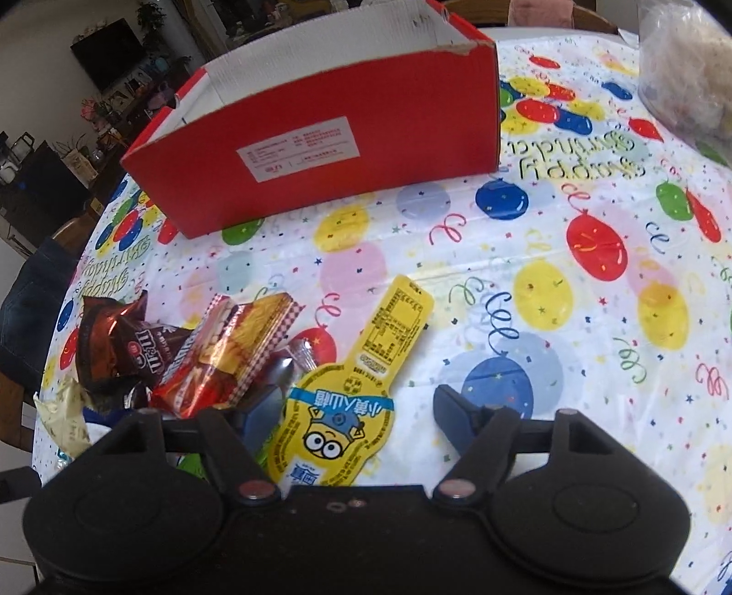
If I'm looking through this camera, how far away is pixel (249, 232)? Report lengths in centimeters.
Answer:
26.9
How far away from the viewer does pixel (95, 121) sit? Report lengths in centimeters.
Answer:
201.5
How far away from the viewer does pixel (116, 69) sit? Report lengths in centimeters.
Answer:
219.2
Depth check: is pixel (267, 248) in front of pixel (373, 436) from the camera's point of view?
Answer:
no
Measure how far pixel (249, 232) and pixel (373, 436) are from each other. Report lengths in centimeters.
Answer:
19.5
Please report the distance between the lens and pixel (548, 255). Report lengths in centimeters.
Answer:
18.5
